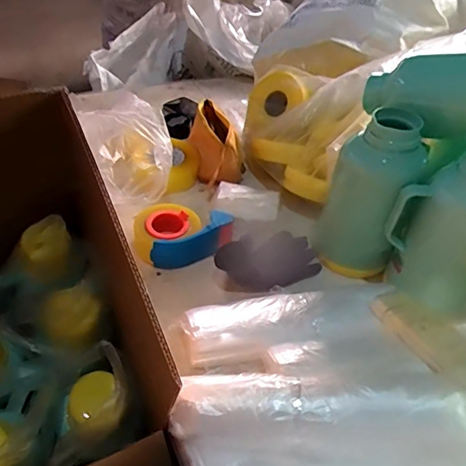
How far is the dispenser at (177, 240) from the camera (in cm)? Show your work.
Edges: (134, 236), (232, 236)
True size ≈ 17.0 cm
Size in pixels = 232 - 134 = 98 px
Focal length ≈ 470 px
Distance = focal length × true size / size in pixels = 470 × 17.0 / 98 = 81.5 cm
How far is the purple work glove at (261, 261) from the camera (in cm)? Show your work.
Edges: (215, 265), (308, 243)
True size ≈ 16.2 cm
Size in pixels = √((308 - 215)² + (265 - 243)²) = 96 px
Distance = focal length × true size / size in pixels = 470 × 16.2 / 96 = 79.3 cm
